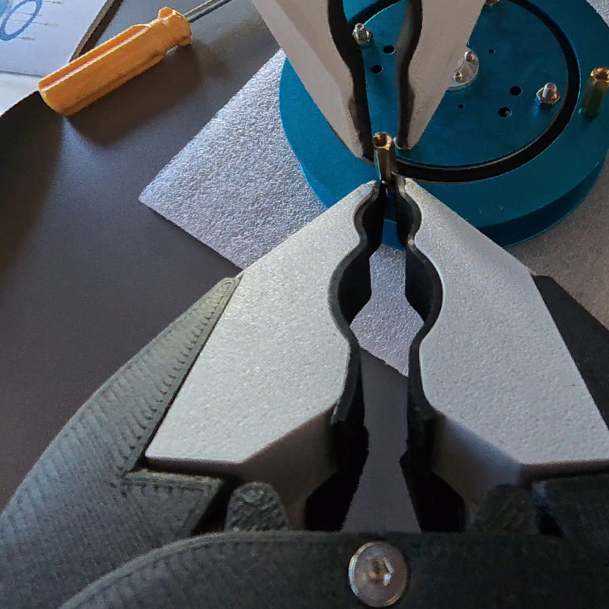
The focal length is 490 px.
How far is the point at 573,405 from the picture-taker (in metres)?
0.07

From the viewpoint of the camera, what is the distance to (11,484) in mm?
182

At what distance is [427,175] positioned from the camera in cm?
14.9

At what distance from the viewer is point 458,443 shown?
6.9cm

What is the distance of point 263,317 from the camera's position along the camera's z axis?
0.09m

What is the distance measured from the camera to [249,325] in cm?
9.0

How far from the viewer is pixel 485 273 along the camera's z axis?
0.302 feet

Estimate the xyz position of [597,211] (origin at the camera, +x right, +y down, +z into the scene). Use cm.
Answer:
(10.2, -3.2, 15.2)

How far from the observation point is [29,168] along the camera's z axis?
0.23 m

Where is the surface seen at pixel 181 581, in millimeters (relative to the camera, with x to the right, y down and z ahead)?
(-11, 27, 58)

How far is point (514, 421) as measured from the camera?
0.07m
